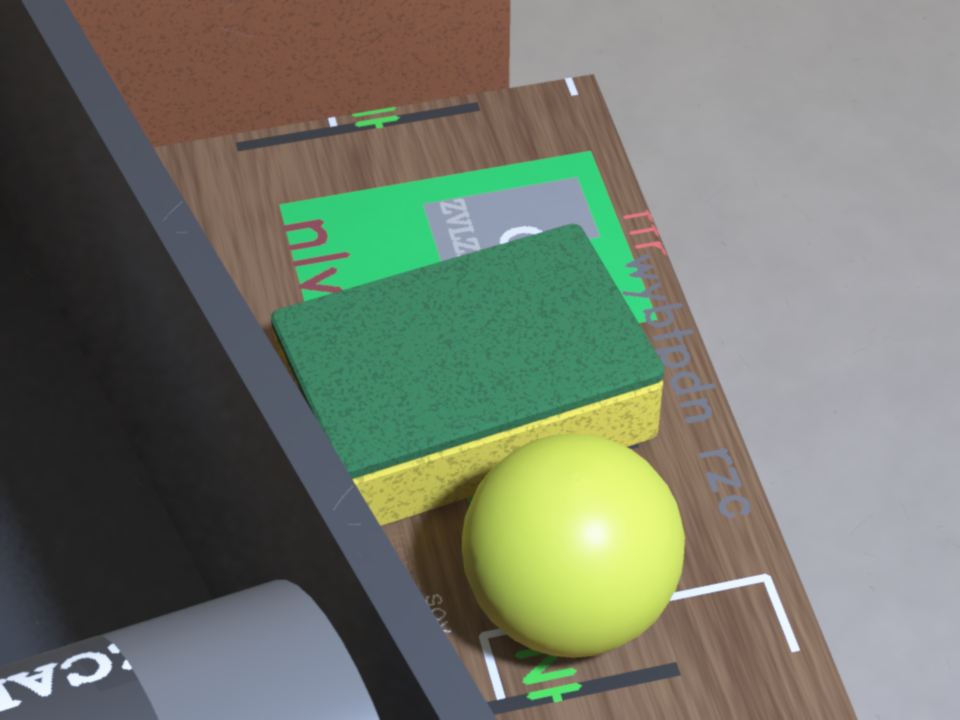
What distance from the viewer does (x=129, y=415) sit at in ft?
2.347

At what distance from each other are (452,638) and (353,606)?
18.0 centimetres

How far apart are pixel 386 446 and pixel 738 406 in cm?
115.3

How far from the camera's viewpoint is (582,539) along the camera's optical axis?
0.638m

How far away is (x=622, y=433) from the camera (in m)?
0.729

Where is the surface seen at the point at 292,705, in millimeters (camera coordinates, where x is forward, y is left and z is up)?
(434, 36, -67)

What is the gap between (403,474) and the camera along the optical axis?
27.53 inches

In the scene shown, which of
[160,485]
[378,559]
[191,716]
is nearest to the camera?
[191,716]

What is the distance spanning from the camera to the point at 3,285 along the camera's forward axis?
78.0cm

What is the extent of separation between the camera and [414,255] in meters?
0.794

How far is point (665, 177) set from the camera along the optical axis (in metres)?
1.991

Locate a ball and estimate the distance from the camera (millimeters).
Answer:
[573, 545], 638 millimeters

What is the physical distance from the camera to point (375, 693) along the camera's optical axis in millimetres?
525

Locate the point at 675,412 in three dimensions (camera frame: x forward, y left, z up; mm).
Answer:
(747, -65, -18)

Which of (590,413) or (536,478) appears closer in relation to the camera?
(536,478)

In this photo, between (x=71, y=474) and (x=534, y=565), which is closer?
(x=534, y=565)

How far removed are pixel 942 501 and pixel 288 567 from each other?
126.3 centimetres

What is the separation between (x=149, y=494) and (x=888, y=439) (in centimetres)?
116.3
